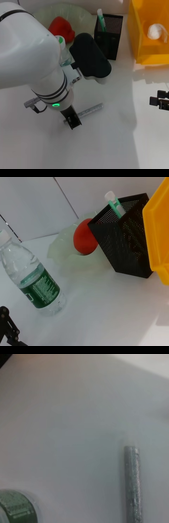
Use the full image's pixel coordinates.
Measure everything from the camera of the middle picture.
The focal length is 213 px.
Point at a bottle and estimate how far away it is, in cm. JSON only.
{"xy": [30, 277], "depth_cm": 36.2}
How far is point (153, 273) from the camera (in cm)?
33.9
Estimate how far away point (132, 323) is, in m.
0.286
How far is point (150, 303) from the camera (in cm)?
29.7
